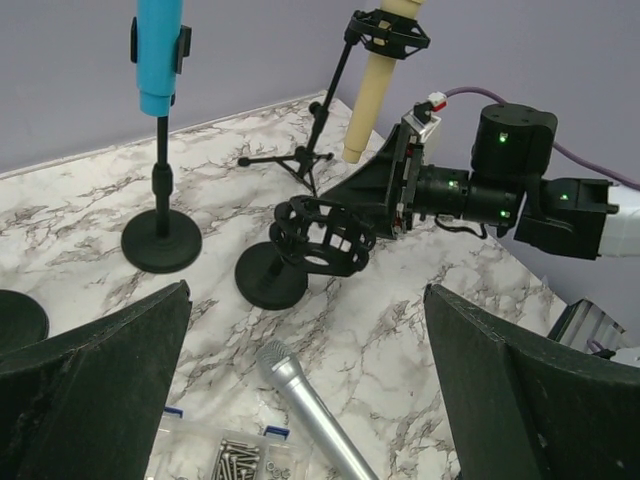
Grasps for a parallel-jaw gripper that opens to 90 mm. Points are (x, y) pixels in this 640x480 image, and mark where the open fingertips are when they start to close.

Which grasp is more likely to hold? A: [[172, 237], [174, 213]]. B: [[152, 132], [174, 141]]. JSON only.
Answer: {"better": "B", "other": "finger_hits_object"}

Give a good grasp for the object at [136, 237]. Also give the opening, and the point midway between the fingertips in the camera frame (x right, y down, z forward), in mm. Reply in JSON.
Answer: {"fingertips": [[147, 135], [178, 138]], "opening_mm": 32, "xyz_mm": [-174, -118, 424]}

